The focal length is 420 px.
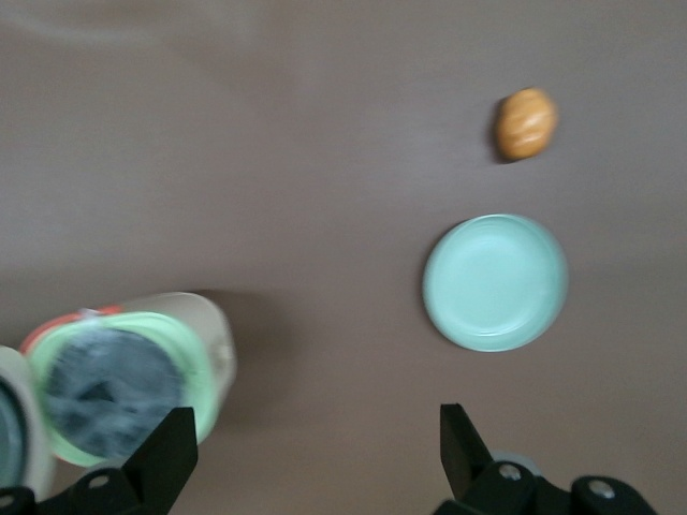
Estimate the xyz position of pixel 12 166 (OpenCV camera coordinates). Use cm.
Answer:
(-45.0, -12.3, 54.9)

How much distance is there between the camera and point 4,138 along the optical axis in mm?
543

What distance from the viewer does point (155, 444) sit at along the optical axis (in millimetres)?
118

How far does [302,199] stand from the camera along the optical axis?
0.57 metres

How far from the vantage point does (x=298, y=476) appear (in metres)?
0.63

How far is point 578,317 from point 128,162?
682 mm

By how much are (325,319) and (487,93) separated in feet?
1.28

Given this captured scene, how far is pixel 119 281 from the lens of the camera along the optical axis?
577 millimetres

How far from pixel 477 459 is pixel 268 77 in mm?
551

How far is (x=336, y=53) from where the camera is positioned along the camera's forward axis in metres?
0.55

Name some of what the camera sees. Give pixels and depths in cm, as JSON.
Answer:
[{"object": "open cooker", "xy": [119, 382], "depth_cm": 37.8}]

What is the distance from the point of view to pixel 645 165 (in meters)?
0.59

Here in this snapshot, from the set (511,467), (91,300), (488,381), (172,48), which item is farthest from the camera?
(488,381)

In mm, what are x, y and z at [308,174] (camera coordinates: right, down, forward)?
(-55, -116, 571)

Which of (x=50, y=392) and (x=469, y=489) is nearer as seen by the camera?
(x=469, y=489)

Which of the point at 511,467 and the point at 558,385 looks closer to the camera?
the point at 511,467

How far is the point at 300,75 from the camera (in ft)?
1.81

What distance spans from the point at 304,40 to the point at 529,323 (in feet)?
1.67
